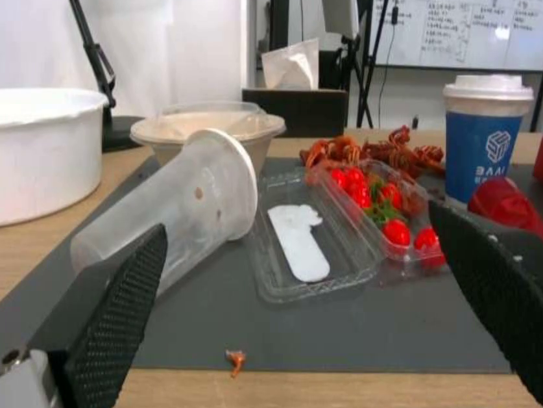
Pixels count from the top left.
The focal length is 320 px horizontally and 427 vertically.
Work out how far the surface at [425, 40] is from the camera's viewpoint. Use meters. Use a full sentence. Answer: The range from the camera to the surface at [425, 40] is 2.426 metres.
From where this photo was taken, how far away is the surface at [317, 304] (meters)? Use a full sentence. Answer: Relative to the camera, the surface at [317, 304] sits at a depth of 0.252 metres.
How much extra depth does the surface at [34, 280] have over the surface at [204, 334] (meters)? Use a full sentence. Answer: From the camera, the surface at [34, 280] is more distant than the surface at [204, 334] by 0.046 metres.
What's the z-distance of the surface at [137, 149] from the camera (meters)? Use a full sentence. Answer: The z-distance from the camera to the surface at [137, 149] is 0.597 metres.
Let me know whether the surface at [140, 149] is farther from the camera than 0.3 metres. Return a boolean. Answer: true
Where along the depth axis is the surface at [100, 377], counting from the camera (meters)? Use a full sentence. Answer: Seen from the camera, the surface at [100, 377] lies at a depth of 0.077 metres.
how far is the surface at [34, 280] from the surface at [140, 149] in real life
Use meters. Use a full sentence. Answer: Measured point to point, the surface at [140, 149] and the surface at [34, 280] are 0.355 metres apart.
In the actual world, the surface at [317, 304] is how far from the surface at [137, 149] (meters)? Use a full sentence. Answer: The direct distance between the surface at [317, 304] and the surface at [137, 149] works out to 0.471 metres.
